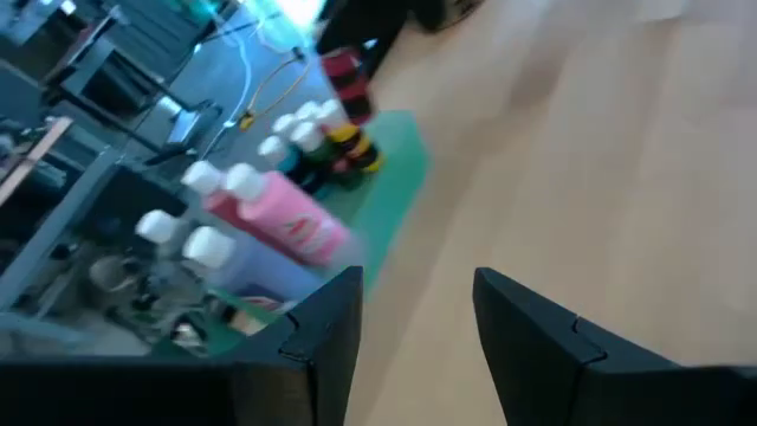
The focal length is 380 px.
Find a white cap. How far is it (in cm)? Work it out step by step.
Position in the image: (208, 246)
Opposite edges: (189, 237), (228, 258)
Apparent size = sqrt((228 - 189)^2 + (258 - 237)^2) = 44 px
Physical size ≈ 3.3 cm
Depth = focal length * physical size / apparent size = 380 * 3.3 / 44 = 28.5 cm
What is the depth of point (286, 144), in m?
0.447
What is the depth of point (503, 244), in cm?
33.8
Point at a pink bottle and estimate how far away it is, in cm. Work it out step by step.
Position in the image: (279, 211)
Opposite edges: (269, 236), (299, 190)
Apparent size = sqrt((299 - 269)^2 + (236 - 190)^2) = 55 px
Physical size ≈ 4.8 cm
Depth = focal length * physical size / apparent size = 380 * 4.8 / 55 = 33.2 cm
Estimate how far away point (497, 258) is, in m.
0.335
